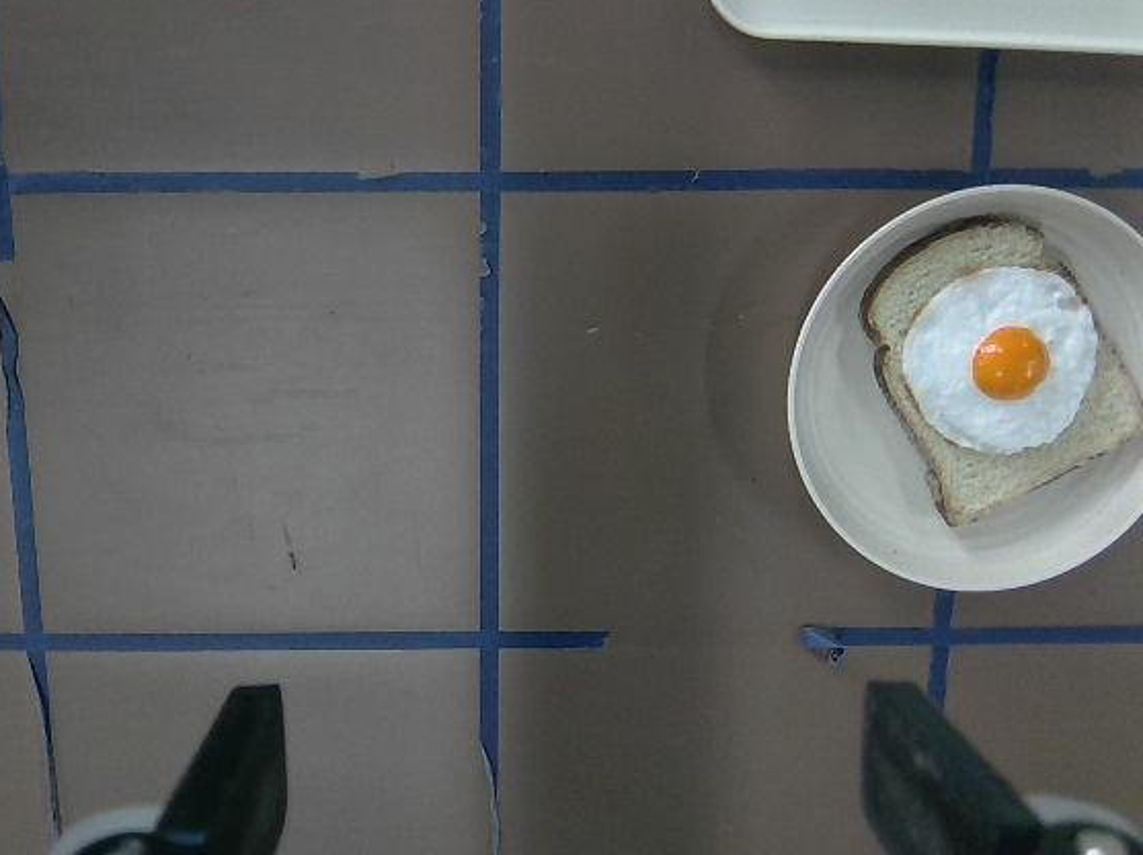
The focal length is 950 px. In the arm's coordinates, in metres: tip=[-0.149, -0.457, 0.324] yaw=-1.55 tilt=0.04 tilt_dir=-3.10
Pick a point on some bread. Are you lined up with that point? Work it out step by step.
Bread: pixel (971, 484)
Where the gripper would land: (516, 384)
Gap right in the picture ~ 0.227 m
Gap up in the picture ~ -0.050 m
Picture right, in the arm's axes = (cos(yaw), sin(yaw)) = (cos(-1.55), sin(-1.55)) = (0.021, -1.000)
Picture up, in the arm's axes = (-sin(yaw), cos(yaw)) = (1.000, 0.021)
Move = gap right * picture right + gap up * picture up = 0.227 * (0.021, -1.000) + (-0.050) * (1.000, 0.021) = (-0.045, -0.228) m
Goal = tip + move = (-0.149, -0.457) + (-0.045, -0.228) = (-0.194, -0.685) m
Length of the move = sqrt((-0.045)**2 + (-0.228)**2) = 0.232 m
Lined up (within 0.02 m)? 0.232 >= 0.02, so no
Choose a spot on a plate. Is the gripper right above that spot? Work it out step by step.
Plate: pixel (858, 460)
Where the gripper would land: (516, 384)
Gap right in the picture ~ 0.174 m
Gap up in the picture ~ -0.040 m
Picture right, in the arm's axes = (cos(yaw), sin(yaw)) = (cos(-1.55), sin(-1.55)) = (0.021, -1.000)
Picture up, in the arm's axes = (-sin(yaw), cos(yaw)) = (1.000, 0.021)
Move = gap right * picture right + gap up * picture up = 0.174 * (0.021, -1.000) + (-0.040) * (1.000, 0.021) = (-0.036, -0.175) m
Goal = tip + move = (-0.149, -0.457) + (-0.036, -0.175) = (-0.185, -0.632) m
Length of the move = sqrt((-0.036)**2 + (-0.175)**2) = 0.179 m
Lined up (within 0.02 m)? 0.179 >= 0.02, so no
